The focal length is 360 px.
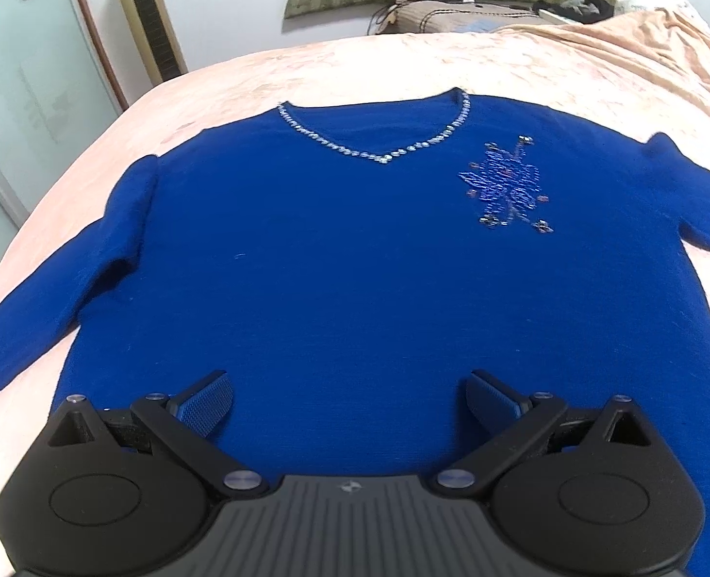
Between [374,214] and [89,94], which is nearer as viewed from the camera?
[374,214]

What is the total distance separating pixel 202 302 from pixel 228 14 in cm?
134.4

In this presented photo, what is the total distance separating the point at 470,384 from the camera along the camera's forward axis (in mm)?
133

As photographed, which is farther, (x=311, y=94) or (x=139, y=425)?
(x=311, y=94)

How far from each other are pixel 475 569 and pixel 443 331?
0.130m

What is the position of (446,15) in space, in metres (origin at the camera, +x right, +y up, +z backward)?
(0.254, 0.750, -0.767)

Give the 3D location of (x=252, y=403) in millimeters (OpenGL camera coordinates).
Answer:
(-46, -52, -152)

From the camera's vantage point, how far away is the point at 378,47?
442 mm

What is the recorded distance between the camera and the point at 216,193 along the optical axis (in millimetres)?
256

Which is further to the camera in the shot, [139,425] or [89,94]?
[89,94]

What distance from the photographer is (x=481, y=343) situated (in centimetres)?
15.8

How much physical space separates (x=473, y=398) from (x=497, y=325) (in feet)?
0.150

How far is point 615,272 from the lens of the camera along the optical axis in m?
0.168

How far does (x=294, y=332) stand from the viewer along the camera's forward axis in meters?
0.174

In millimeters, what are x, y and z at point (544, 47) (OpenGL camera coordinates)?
(300, 378, -420)

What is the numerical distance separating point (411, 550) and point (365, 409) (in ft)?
0.338

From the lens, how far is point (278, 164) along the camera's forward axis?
0.266 m

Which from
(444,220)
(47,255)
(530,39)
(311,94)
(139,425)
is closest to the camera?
(139,425)

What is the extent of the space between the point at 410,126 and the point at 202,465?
0.287 meters

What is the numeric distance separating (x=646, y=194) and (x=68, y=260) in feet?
1.524

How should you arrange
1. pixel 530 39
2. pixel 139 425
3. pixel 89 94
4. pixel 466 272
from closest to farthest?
pixel 139 425, pixel 466 272, pixel 530 39, pixel 89 94

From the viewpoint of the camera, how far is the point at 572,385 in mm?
136

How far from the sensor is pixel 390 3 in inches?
40.84
